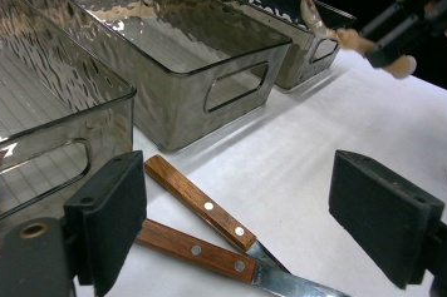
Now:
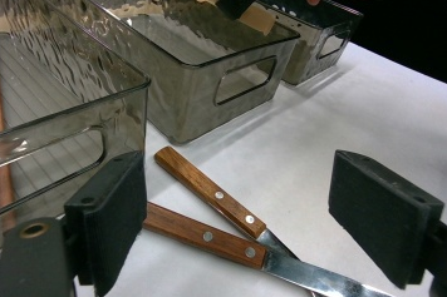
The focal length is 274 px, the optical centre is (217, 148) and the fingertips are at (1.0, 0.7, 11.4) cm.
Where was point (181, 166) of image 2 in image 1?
[170, 175]
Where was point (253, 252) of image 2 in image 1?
[242, 266]
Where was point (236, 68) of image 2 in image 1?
[227, 75]
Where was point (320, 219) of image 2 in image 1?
[312, 229]
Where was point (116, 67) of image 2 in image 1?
[101, 75]
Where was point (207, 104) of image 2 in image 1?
[197, 111]
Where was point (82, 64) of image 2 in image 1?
[67, 71]
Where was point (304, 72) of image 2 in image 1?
[297, 75]
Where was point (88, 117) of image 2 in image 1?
[73, 128]
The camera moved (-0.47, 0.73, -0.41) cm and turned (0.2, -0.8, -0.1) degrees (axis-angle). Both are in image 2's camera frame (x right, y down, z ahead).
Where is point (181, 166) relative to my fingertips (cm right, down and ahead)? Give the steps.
In image 1: (170, 175)
Lens distortion: small
Corrected for the turn = (170, 175) rotated by (-0.2, 0.8, 0.1) degrees = (174, 176)
Shift in y = 176 - 166 = 10 px
Pixels from centre = 176 - 148 = 28 px
Depth = (focal length × move down - pixels from centre × move ahead) / shift = (274 × 0.73 - 28 × (-0.41)) / 10 = (200.02 - (-11.48)) / 10 = 211.5 / 10 = 21.1 cm
Right of the camera = (x - centre x) × depth / focal length = (181 - 217) × 21.1 / 274 = -2.8 cm
Down from the camera = (y - centre y) × depth / focal length = (166 - 148) × 21.1 / 274 = 1.4 cm
From the fingertips = (right, down, depth) - fingertips = (-2.8, 1.4, 21.1) - (1.0, 0.7, 11.4) = (-3.8, 0.7, 9.7) cm
Is that point where the fingertips would close? no
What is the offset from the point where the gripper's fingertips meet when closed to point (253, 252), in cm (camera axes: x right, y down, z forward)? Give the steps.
In image 1: (242, 266)
Lens distortion: small
Corrected for the turn = (242, 266) rotated by (-0.2, 0.8, 0.1) degrees = (246, 267)
Shift in y = 267 - 252 = 15 px
Pixels from centre = 267 - 148 = 119 px
Depth = (focal length × move down - pixels from centre × move ahead) / shift = (274 × 0.73 - 119 × (-0.41)) / 15 = (200.02 - (-48.79)) / 15 = 248.81 / 15 = 16.6 cm
Right of the camera = (x - centre x) × depth / focal length = (253 - 217) × 16.6 / 274 = 2.2 cm
Down from the camera = (y - centre y) × depth / focal length = (252 - 148) × 16.6 / 274 = 6.3 cm
From the fingertips = (right, down, depth) - fingertips = (2.2, 6.3, 16.6) - (1.0, 0.7, 11.4) = (1.2, 5.6, 5.2) cm
Is that point where the fingertips would close? no
